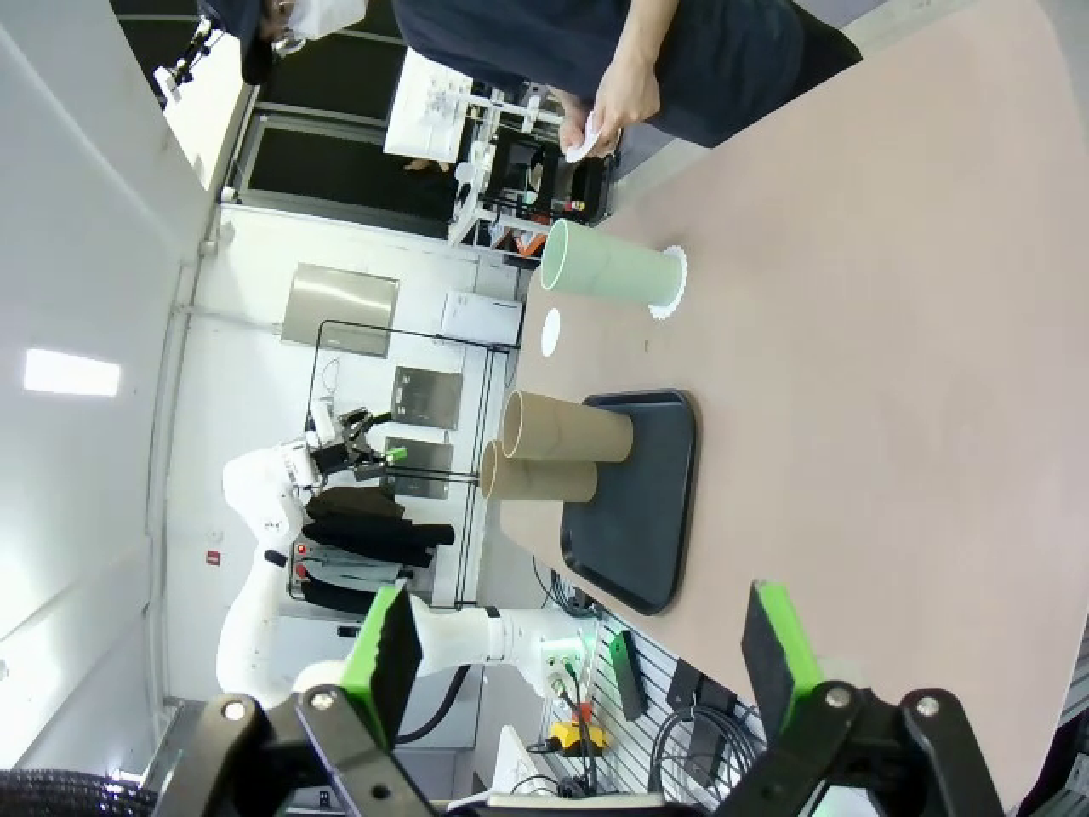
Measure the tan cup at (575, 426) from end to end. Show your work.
Actual size: about 17.0 cm
Opposite edges: (503, 424), (632, 429)
Apparent size = sqrt((632 - 503)^2 + (429 - 424)^2) = 129 px
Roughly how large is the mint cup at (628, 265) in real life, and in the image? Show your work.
Actual size: about 17.5 cm
Opposite edges: (542, 253), (682, 274)
Apparent size = sqrt((682 - 542)^2 + (274 - 253)^2) = 142 px
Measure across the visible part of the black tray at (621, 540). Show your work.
Actual size: about 26.7 cm
Opposite edges: (616, 598), (639, 394)
Apparent size = sqrt((639 - 616)^2 + (598 - 394)^2) = 205 px
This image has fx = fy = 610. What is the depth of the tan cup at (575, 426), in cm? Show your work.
Distance from the camera = focal length * actual size / apparent size = 610 * 17.0 / 129 = 80.4 cm
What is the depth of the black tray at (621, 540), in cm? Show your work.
Distance from the camera = focal length * actual size / apparent size = 610 * 26.7 / 205 = 79.4 cm
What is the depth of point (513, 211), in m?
3.272
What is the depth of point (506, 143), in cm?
317.9
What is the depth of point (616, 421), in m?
0.789
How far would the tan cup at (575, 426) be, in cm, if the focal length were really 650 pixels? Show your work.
Distance from the camera = focal length * actual size / apparent size = 650 * 17.0 / 129 = 85.7 cm
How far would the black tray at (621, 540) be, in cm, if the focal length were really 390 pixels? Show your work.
Distance from the camera = focal length * actual size / apparent size = 390 * 26.7 / 205 = 50.8 cm
